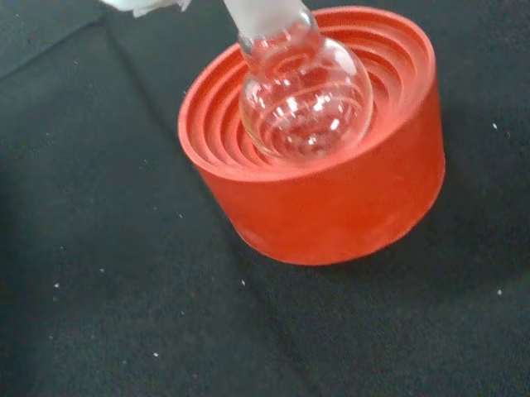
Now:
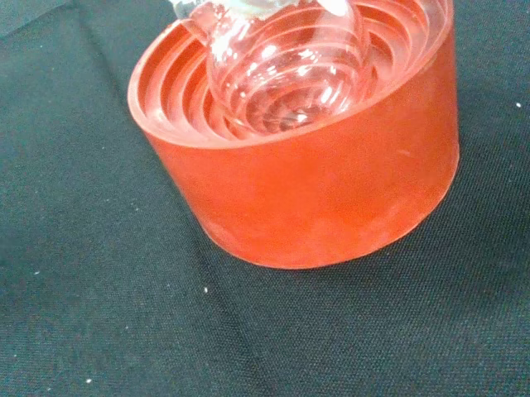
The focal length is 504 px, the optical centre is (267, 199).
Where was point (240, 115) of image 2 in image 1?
[268, 145]
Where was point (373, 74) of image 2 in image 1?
[374, 108]
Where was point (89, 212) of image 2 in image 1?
[140, 218]
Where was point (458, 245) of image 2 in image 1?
[442, 245]
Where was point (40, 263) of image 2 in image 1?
[104, 262]
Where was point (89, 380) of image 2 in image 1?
[156, 354]
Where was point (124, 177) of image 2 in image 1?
[167, 188]
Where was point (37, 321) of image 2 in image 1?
[108, 309]
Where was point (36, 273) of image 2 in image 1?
[102, 270]
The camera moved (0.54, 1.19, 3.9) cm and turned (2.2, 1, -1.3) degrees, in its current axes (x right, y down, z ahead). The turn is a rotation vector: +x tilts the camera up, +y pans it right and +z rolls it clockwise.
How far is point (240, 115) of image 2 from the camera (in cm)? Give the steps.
Same point in image 1: (268, 145)
Lens distortion: small
Corrected for the turn = (268, 145) rotated by (-2.2, -1, 1.3) degrees = (260, 164)
Shift in y = 164 − 115 = 49 px
Pixels from centre = 164 − 199 = -35 px
Depth = (focal length × move down − pixels from centre × move ahead) / shift = (504 × 1.19 − (-35) × 3.9) / 49 = (599.76 − (-136.5)) / 49 = 736.26 / 49 = 15.0 cm
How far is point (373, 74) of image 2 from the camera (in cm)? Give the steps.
Same point in image 1: (374, 108)
Lens distortion: small
Corrected for the turn = (374, 108) rotated by (-2.2, -1, 1.3) degrees = (366, 130)
Shift in y = 130 − 74 = 56 px
Pixels from centre = 130 − 199 = -69 px
Depth = (focal length × move down − pixels from centre × move ahead) / shift = (504 × 1.19 − (-69) × 3.9) / 56 = (599.76 − (-269.1)) / 56 = 868.86 / 56 = 15.5 cm
